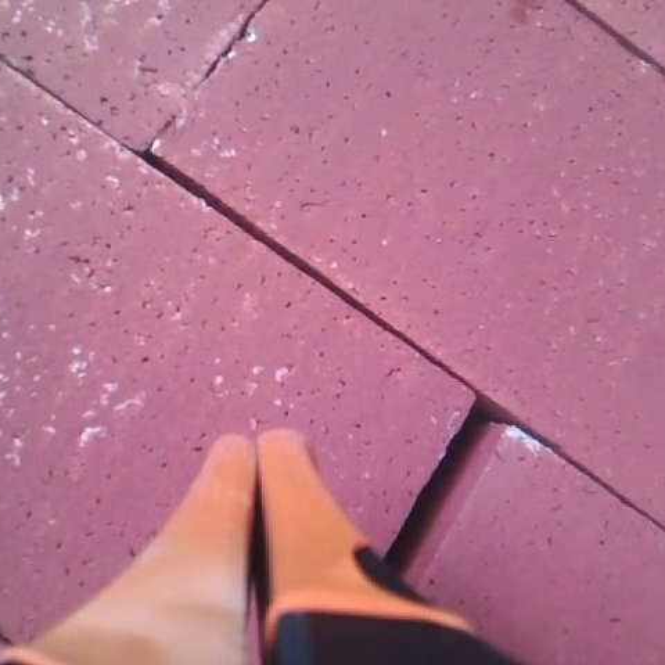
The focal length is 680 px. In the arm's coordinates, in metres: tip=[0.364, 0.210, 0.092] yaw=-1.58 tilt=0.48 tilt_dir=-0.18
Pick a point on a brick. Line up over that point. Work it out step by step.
Brick: pixel (489, 173)
Going straight down, the gripper lands at: (236, 450)
Error right in the picture ≈ 0.073 m
Error up in the picture ≈ 0.081 m
Picture right, in the arm's axes = (cos(yaw), sin(yaw)) = (cos(-1.58), sin(-1.58)) = (-0.009, -1.000)
Picture up, in the arm's axes = (-sin(yaw), cos(yaw)) = (1.000, -0.009)
Move = error right · picture right + error up · picture up = 0.073 · (-0.009, -1.000) + 0.081 · (1.000, -0.009) = (0.080, -0.074) m
Target = tip + move = (0.364, 0.210) + (0.080, -0.074) = (0.444, 0.136) m
Distance to move = √(0.080² + (-0.074)²) = 0.109 m
Lined up to begin with (within 0.02 m)? 0.109 ≥ 0.02, so no
